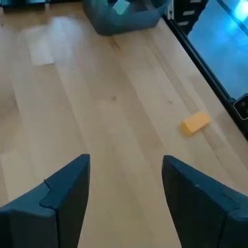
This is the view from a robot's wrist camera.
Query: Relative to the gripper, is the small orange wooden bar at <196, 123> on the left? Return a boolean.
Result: False
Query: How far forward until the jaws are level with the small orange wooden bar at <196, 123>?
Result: 32.9 cm.
